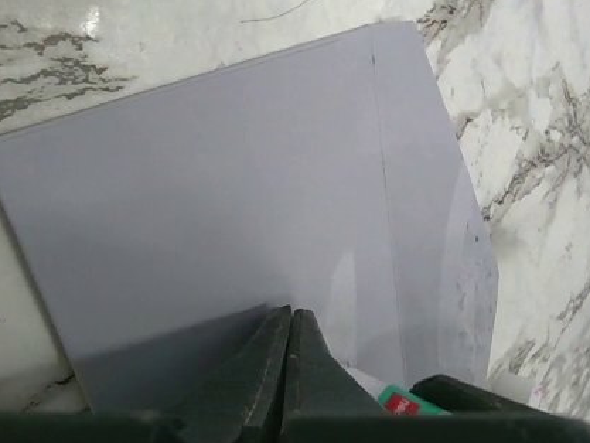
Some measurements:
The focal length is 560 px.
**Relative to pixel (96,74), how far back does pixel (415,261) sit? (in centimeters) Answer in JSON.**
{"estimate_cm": 10}

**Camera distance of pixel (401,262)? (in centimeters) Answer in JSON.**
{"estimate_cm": 20}

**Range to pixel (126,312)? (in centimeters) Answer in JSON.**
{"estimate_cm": 12}

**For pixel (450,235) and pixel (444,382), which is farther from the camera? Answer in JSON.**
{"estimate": "pixel (450,235)"}

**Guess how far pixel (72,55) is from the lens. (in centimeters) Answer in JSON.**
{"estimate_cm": 10}

